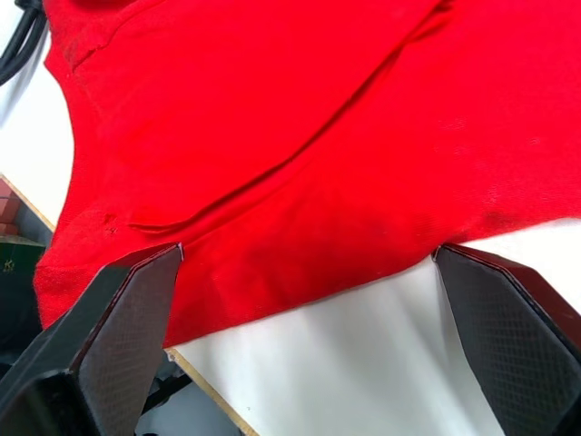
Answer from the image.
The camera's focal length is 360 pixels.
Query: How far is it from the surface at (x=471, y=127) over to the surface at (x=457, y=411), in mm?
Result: Just about 76 millimetres.
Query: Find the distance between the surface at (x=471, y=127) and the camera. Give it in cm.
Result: Approximately 9.7 centimetres.
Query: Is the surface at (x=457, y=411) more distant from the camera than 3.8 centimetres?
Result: Yes
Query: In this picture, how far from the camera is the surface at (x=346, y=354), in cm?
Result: 10.4 centimetres or so.
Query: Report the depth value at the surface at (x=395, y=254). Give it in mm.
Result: Close to 98 millimetres.
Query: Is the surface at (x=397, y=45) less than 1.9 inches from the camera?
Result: No
